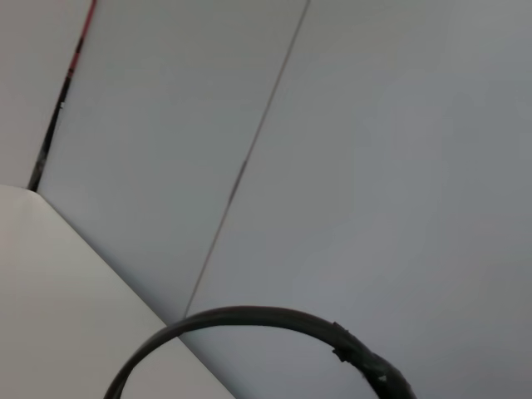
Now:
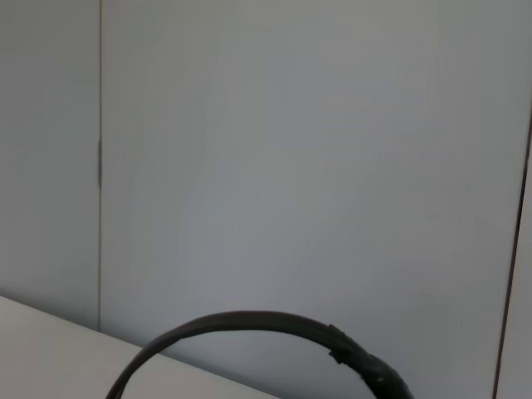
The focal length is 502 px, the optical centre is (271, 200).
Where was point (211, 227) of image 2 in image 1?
[320, 288]
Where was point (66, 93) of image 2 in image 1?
[233, 107]
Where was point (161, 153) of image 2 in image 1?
[299, 196]
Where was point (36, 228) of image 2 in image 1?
[159, 215]
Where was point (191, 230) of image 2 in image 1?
[299, 282]
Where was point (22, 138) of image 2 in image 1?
[179, 132]
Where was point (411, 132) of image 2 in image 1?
out of view
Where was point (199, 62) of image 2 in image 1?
[371, 126]
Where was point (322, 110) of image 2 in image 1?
[486, 224]
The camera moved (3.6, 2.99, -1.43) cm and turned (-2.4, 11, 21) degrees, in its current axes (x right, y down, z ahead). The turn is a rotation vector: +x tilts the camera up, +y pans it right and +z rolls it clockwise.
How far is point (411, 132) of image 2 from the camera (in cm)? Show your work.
Same point in image 1: out of view, so can't triangulate
Depth by eye ≈ 37.4 cm
